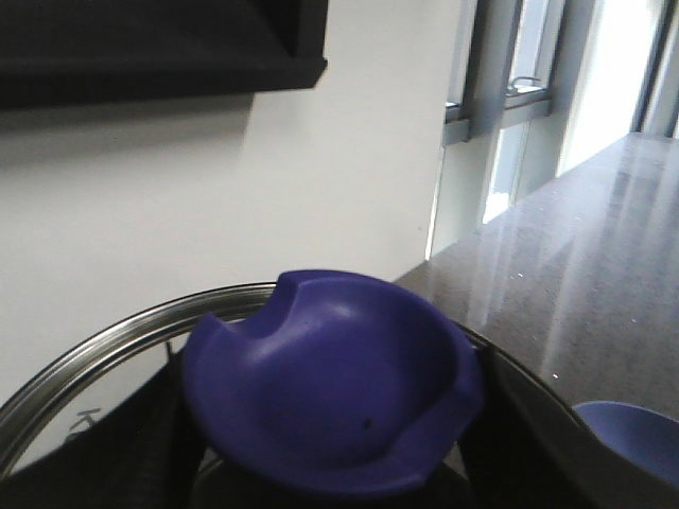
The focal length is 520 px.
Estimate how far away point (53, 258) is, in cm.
34.8
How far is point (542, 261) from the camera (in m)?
0.879
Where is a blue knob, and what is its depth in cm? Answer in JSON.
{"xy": [330, 402], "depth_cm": 11.4}
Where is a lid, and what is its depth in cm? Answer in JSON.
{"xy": [106, 339], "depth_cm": 18.3}
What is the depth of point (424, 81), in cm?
68.5
